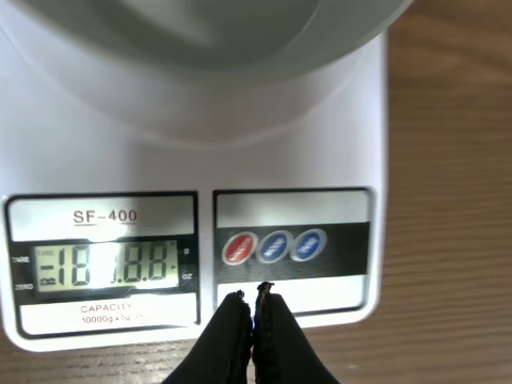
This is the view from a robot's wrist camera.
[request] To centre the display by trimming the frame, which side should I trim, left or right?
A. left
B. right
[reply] B
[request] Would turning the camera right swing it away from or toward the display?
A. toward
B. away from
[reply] B
